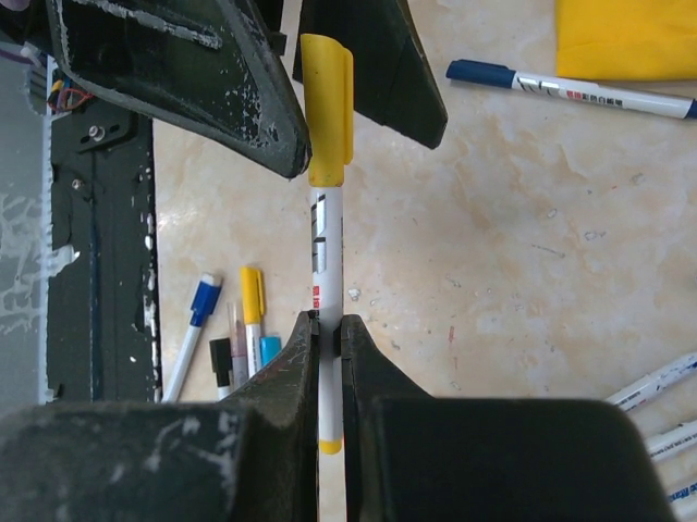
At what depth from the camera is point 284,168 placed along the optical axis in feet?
0.345

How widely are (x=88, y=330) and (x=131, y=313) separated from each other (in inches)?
1.77

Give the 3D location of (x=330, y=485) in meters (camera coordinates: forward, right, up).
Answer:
(0.270, -0.011, -0.141)

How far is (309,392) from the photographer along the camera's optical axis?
9.4cm

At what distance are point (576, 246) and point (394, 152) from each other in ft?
0.417

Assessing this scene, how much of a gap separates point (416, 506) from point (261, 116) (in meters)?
0.091

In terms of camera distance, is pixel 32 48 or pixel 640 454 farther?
pixel 32 48

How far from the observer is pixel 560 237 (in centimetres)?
24.4

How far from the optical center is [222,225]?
0.329 meters

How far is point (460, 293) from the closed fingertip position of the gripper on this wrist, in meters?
0.132

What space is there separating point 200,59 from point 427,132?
78 mm

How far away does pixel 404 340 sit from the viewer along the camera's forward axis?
10.53 inches

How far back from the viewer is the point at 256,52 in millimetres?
97

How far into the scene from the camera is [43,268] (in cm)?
38.4

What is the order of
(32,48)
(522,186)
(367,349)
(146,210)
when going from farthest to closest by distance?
(32,48) → (146,210) → (522,186) → (367,349)

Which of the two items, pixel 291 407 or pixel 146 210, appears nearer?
pixel 291 407

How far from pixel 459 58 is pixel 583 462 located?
0.978 ft

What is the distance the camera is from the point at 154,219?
0.356 meters

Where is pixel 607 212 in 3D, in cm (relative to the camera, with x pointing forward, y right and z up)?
(23.8, 14.5, 2.9)

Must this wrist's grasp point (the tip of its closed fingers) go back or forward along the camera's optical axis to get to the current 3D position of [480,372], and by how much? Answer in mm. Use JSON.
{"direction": "forward", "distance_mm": 100}

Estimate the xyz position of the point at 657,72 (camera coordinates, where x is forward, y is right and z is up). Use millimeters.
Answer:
(227, 166, 103)

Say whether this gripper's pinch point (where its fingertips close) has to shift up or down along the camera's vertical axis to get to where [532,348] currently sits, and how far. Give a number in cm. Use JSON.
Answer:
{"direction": "down", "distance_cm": 2.8}

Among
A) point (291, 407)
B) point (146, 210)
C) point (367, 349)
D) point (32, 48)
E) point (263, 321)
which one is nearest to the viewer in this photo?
point (291, 407)

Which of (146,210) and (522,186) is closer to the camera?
(522,186)

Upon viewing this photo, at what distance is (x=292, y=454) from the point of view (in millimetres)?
65

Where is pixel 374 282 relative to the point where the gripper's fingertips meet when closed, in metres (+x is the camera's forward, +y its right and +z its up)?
(0.131, 0.020, 0.009)

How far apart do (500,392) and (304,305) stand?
136 millimetres
